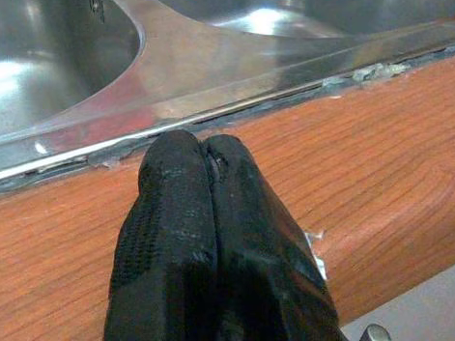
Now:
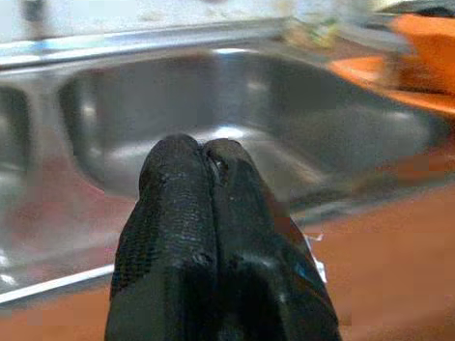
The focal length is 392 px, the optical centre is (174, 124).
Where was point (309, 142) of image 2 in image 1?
[356, 18]
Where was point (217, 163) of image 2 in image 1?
on the gripper
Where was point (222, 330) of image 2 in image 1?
on the gripper
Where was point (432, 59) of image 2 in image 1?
out of view
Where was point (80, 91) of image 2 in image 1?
out of view
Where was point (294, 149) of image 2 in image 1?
[336, 27]
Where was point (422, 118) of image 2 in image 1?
out of view
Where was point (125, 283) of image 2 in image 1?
on the gripper
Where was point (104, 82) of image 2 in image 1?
out of view
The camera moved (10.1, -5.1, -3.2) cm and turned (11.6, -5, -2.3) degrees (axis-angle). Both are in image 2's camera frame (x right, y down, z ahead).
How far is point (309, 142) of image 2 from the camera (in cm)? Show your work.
Match in image 1: (356, 18)
Lens distortion: small
Corrected for the turn = (356, 18) rotated by (-11.6, 5, 2.3) degrees = (395, 105)
Parallax in x = 395 - 309 = 86 px
Pixels from centre = 395 - 174 = 221 px
Depth = (focal length * move right - pixels from centre * move ahead) / parallax = (392 * 10.1 - 221 * (-3.2)) / 86 = (3959.2 - (-707.2)) / 86 = 4666.4 / 86 = 54.3 cm
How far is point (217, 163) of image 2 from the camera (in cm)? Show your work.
Match in image 1: it moves with the camera, so can't triangulate
Estimated depth ~ 8.1 cm
